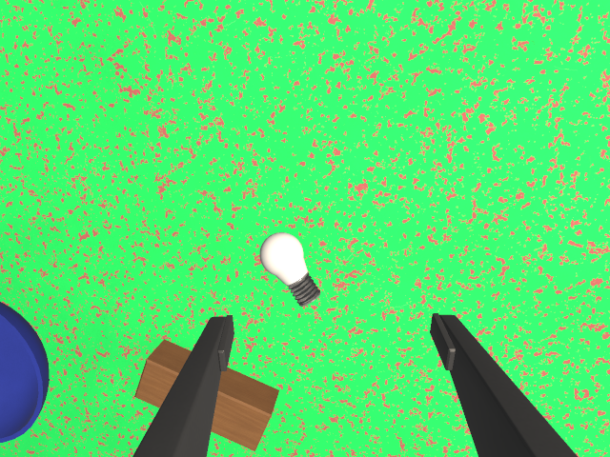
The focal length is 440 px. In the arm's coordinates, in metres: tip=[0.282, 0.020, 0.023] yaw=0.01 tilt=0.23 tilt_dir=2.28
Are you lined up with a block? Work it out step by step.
Block: pixel (234, 399)
Going straight down, the gripper lands at: (348, 225)
Error right in the picture ≈ -0.060 m
Error up in the picture ≈ -0.095 m
Picture right, in the arm's axes = (cos(yaw), sin(yaw)) = (cos(0.01), sin(0.01)) = (1.000, 0.010)
Picture up, in the arm's axes = (-sin(yaw), cos(yaw)) = (-0.010, 1.000)
Move = error right × picture right + error up × picture up = -0.060 × (1.000, 0.010) + (-0.095) × (-0.010, 1.000) = (-0.059, -0.096) m
Target = tip + move = (0.282, 0.020) + (-0.059, -0.096) = (0.223, -0.076) m
Length of the move = √((-0.059)² + (-0.096)²) = 0.113 m
Lined up (within 0.02 m)? 0.113 ≥ 0.02, so no
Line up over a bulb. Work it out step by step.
Bulb: pixel (289, 266)
Going straight down, the gripper lands at: (348, 225)
Error right in the picture ≈ -0.029 m
Error up in the picture ≈ -0.017 m
Picture right, in the arm's axes = (cos(yaw), sin(yaw)) = (cos(0.01), sin(0.01)) = (1.000, 0.010)
Picture up, in the arm's axes = (-sin(yaw), cos(yaw)) = (-0.010, 1.000)
Move = error right × picture right + error up × picture up = -0.029 × (1.000, 0.010) + (-0.017) × (-0.010, 1.000) = (-0.029, -0.017) m
Target = tip + move = (0.282, 0.020) + (-0.029, -0.017) = (0.253, 0.003) m
Length of the move = √((-0.029)² + (-0.017)²) = 0.034 m
Lined up already (within 0.02 m)? 0.034 ≥ 0.02, so no
